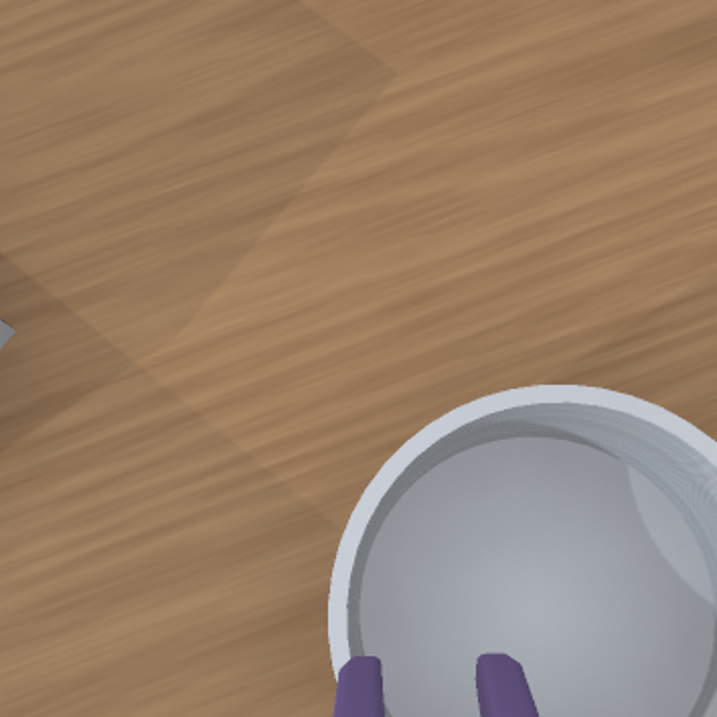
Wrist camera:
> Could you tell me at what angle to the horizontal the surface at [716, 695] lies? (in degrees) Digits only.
88
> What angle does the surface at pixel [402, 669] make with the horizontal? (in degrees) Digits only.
0
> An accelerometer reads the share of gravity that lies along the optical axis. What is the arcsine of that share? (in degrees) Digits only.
78
